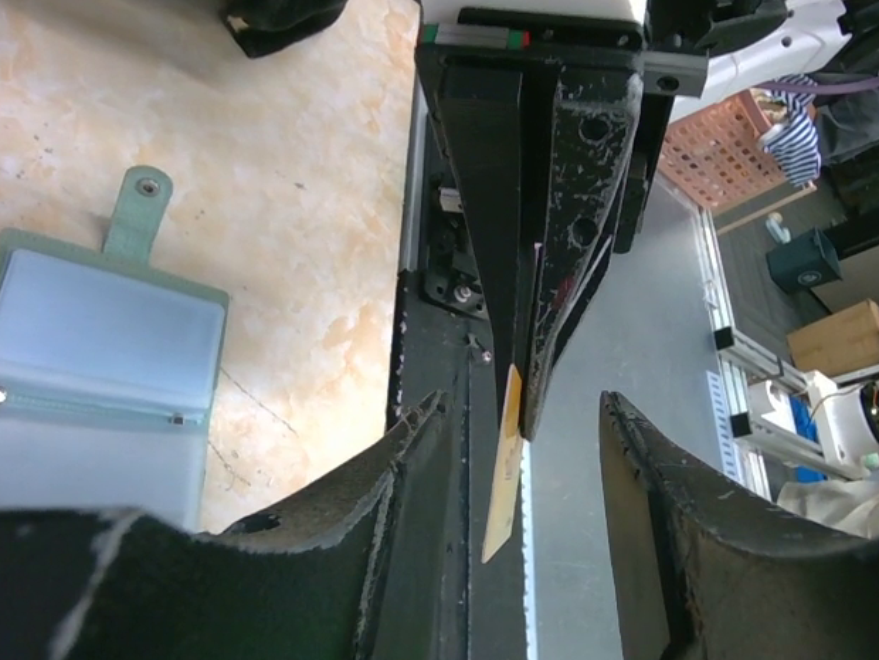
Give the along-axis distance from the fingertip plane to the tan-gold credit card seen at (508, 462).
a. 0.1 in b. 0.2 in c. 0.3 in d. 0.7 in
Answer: d
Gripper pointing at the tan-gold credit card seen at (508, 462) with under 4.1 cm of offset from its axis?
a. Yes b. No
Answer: b
